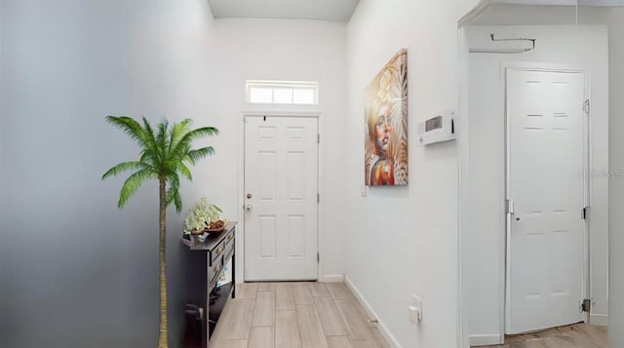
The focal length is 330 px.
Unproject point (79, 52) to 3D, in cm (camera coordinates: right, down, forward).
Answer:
(-82, -43, 119)

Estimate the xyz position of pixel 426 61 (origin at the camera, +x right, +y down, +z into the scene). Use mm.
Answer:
(657, -643, 1918)

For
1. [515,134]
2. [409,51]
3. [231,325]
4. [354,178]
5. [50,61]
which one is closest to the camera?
[50,61]

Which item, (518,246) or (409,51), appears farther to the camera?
(409,51)

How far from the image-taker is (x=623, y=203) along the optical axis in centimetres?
95

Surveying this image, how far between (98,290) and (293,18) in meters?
3.68

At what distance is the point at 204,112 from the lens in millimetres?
3602

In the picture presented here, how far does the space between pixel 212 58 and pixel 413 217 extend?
3.08 metres

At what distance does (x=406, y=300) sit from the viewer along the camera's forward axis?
223 centimetres

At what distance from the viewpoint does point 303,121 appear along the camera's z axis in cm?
417

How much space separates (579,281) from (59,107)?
5.64 feet

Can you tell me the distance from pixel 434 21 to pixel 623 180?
1.23 m

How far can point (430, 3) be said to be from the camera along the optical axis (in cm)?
187

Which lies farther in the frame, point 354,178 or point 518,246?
point 354,178

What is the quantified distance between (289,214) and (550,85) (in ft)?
11.0

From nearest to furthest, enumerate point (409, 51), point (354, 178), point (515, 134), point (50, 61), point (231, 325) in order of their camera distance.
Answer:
1. point (50, 61)
2. point (515, 134)
3. point (409, 51)
4. point (231, 325)
5. point (354, 178)

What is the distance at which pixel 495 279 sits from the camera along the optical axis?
1.31m

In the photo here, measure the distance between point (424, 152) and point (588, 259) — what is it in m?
1.04

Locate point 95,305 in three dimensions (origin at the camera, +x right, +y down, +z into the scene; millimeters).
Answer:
(-832, 505, 1282)

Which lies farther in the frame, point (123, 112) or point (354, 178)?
point (354, 178)

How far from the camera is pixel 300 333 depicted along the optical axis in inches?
106

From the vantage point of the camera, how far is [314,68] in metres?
4.16

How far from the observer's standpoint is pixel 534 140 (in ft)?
3.84
